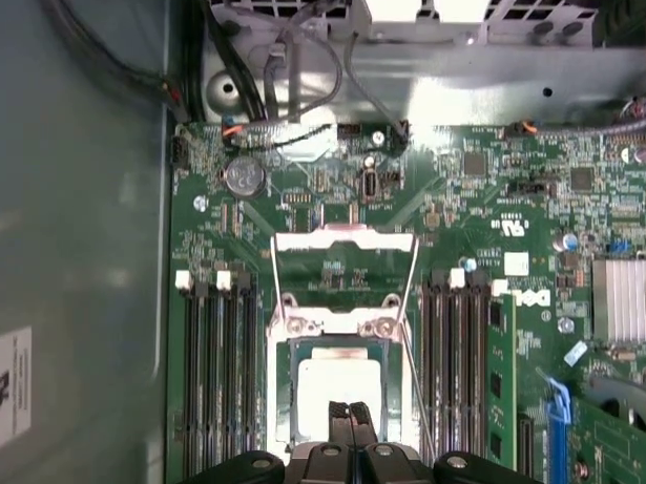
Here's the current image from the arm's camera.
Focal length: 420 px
closest to lens, the spot at (119,181) or the spot at (546,71) ... The spot at (119,181)
direct distance the blue clip at (556,407)–the silver heatsink at (628,299) ... 6.6 cm
the blue clip at (556,407) depth value ... 20.8 cm
distance from camera to the silver heatsink at (628,299) ... 20.8 cm
camera-to-spot at (484,113) distance ... 23.8 cm
the spot at (249,66) depth from viewpoint ... 24.4 cm
the spot at (396,293) minus the spot at (90,262) depth ... 6.7 cm
camera depth of the spot at (620,100) ... 23.8 cm
